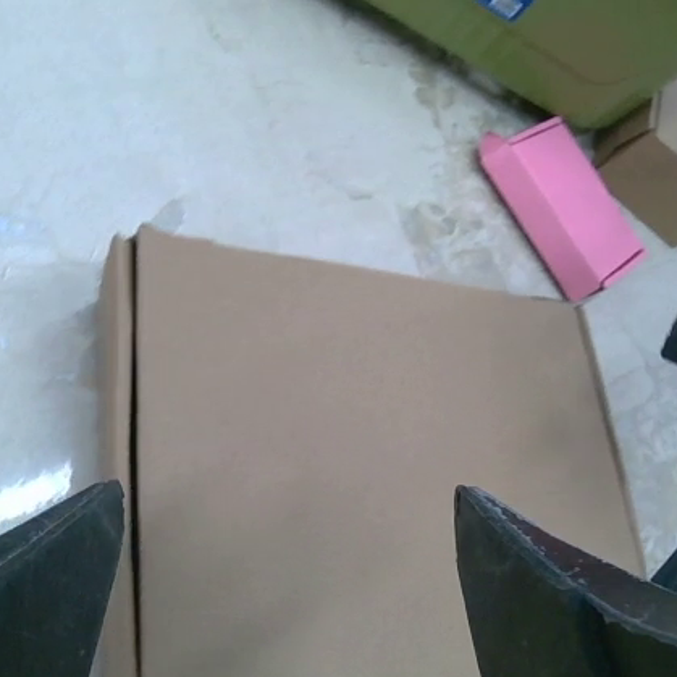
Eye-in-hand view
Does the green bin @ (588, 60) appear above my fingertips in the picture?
Yes.
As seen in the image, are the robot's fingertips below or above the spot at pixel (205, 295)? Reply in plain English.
The robot's fingertips appear below the spot at pixel (205, 295) in the image.
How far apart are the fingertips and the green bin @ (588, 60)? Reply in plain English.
Close to 0.438 metres.
